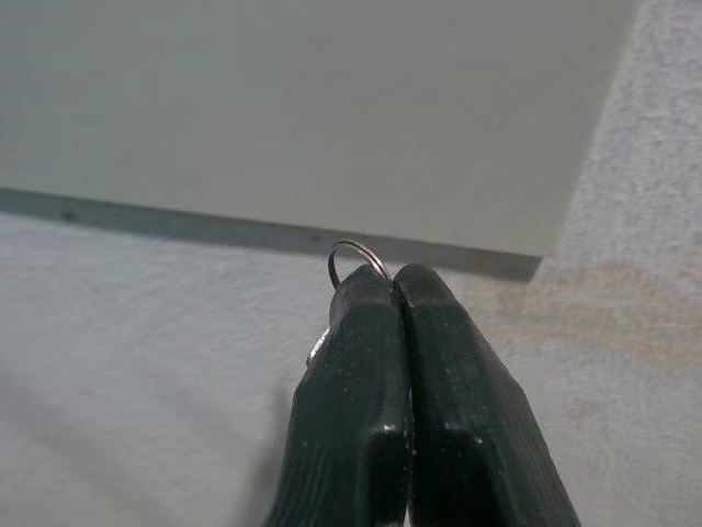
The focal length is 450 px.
(1) How far into the scene is the spot at 54,177, counting from the camera? (Unit: cm) Digits only.
Solution: 13.4
(2) The spot at 547,338 and the spot at 281,125: which is further from the camera?
Solution: spot at 547,338
(3) Find the distance between the spot at 690,290 and the camera. (Unit: cm) Digits only.
Solution: 12.7
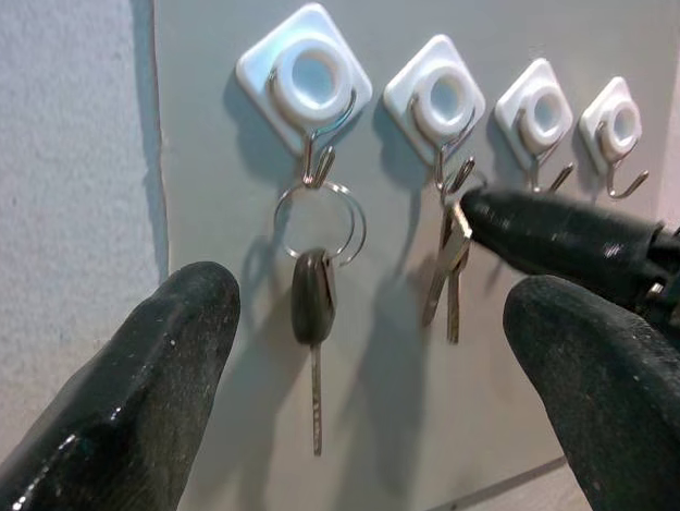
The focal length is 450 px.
(4) How far into the scene is the spot at 266,311, counting from the camera? (Unit: cm) Digits only.
Solution: 16.5
(5) The spot at 427,36 and the spot at 540,108: which is further from the camera?
Solution: spot at 540,108
(6) Find the distance between the silver keys at 450,270 and the camera. (Unit: cm) Digits only.
Solution: 18.8
